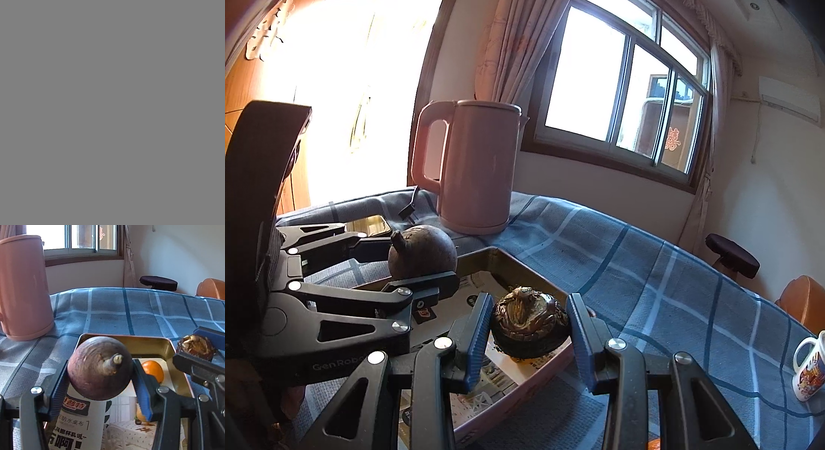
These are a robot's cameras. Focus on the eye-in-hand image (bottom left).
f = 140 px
Comparing the big round purple-brown fruit at (99, 368) and the pink kettle at (15, 288), the more distant object is the pink kettle.
The big round purple-brown fruit at (99, 368) is roughly 4.7cm across.
In camera coordinates, the gold-walled tray at (141, 340) has a depth of 22.6cm.
